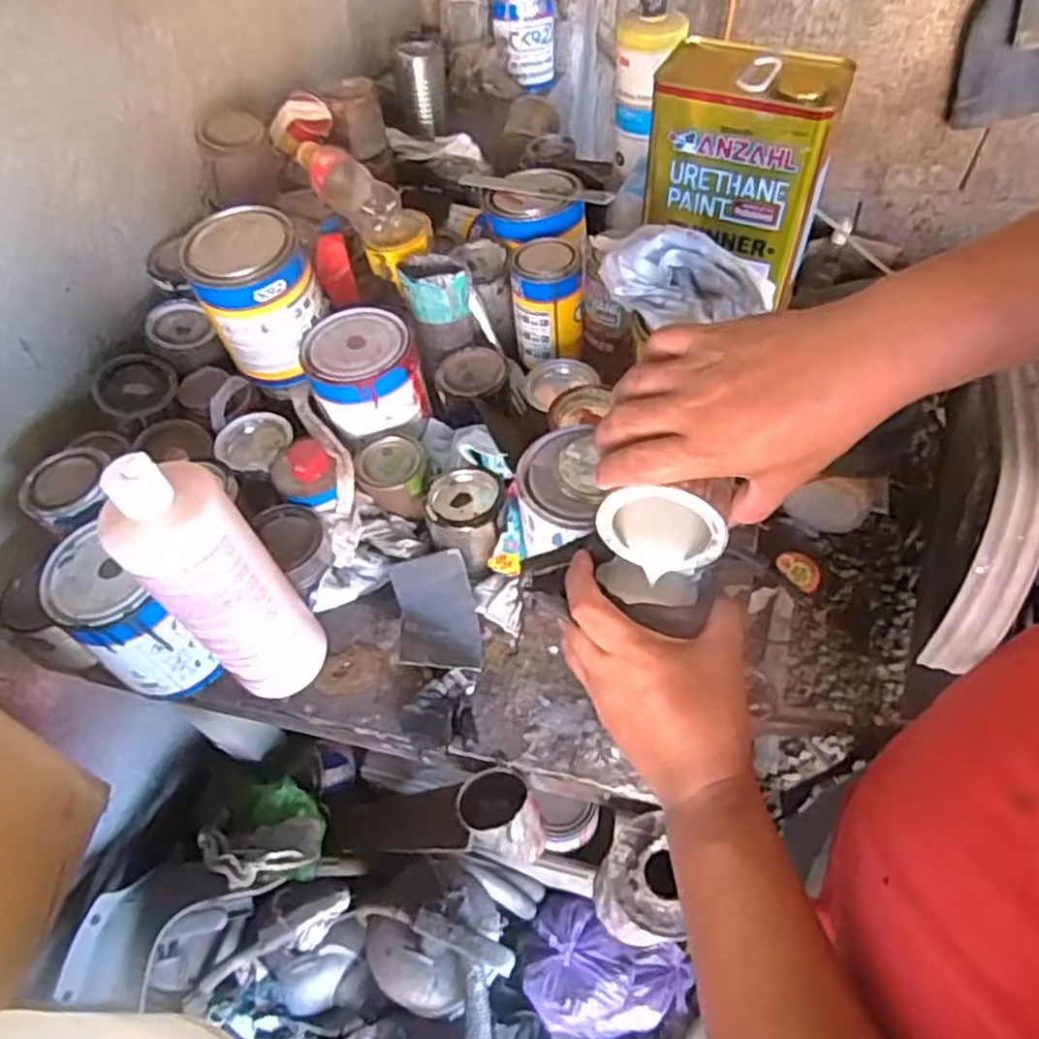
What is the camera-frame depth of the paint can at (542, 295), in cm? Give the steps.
Edge pixels: (545, 238), (544, 361)
True size across the view: about 12.8 cm
Size in the image = sqrt((545 - 544)^2 + (361 - 238)^2) = 123 px
Focal length: about 760 px
Depth = focal length * true size / size in the image = 760 * 12.8 / 123 = 79.1 cm
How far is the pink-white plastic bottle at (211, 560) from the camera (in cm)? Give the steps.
Edge pixels: (110, 464), (319, 673)
True size across the view: about 21.3 cm
Size in the image = sqrt((319 - 110)^2 + (673 - 464)^2) = 296 px
Depth = focal length * true size / size in the image = 760 * 21.3 / 296 = 54.7 cm
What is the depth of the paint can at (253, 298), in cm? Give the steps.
Edge pixels: (216, 212), (302, 379)
True size across the view: about 17.7 cm
Size in the image = sqrt((302 - 216)^2 + (379 - 212)^2) = 188 px
Depth = focal length * true size / size in the image = 760 * 17.7 / 188 = 71.6 cm
